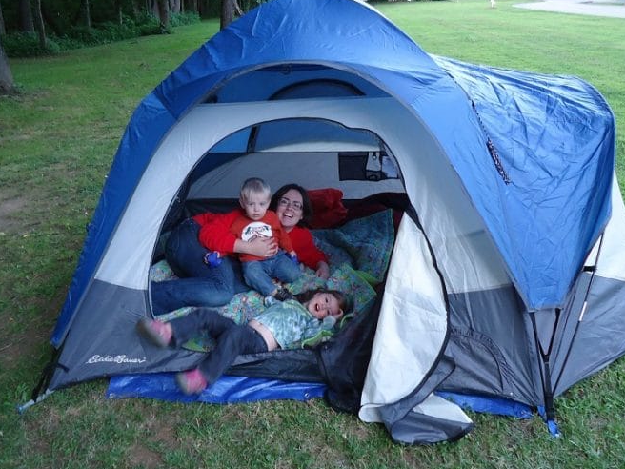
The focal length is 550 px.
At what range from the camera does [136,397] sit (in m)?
2.66

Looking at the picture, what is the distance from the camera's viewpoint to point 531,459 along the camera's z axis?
7.70 feet

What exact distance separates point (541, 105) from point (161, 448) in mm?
2754

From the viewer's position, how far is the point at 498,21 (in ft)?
72.6

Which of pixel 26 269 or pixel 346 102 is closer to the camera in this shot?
pixel 346 102

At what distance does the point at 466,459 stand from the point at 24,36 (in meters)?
18.2

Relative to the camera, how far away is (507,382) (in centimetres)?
263

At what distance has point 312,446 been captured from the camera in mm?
2411

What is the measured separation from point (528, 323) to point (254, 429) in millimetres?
1359

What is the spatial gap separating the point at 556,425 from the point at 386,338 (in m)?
0.84

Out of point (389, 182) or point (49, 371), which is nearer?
point (49, 371)

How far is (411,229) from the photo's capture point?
2.66 metres

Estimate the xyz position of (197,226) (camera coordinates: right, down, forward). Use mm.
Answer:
(-759, -53, 3627)

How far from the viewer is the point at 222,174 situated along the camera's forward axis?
14.4 ft

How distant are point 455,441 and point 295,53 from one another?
75.3 inches

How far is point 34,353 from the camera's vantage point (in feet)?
9.89

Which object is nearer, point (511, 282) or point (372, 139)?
point (511, 282)

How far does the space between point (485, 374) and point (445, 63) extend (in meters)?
1.85

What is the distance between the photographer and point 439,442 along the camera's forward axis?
2412 millimetres

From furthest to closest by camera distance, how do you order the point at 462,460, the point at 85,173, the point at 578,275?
1. the point at 85,173
2. the point at 578,275
3. the point at 462,460

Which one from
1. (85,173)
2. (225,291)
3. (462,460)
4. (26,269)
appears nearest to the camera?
(462,460)

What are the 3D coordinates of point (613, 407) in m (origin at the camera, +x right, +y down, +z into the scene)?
(1.40, 0.81, 2.65)

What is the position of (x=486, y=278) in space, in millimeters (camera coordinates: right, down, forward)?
(824, 212, 2681)
